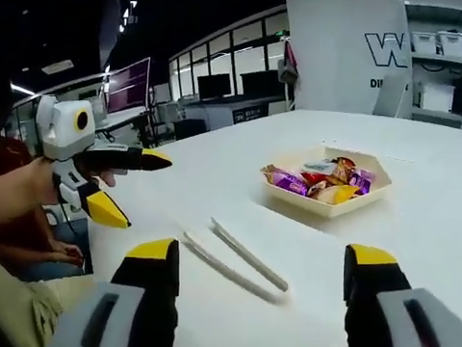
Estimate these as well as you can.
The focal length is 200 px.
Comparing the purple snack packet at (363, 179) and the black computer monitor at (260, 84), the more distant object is the black computer monitor.
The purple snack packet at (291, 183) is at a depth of 30 cm.
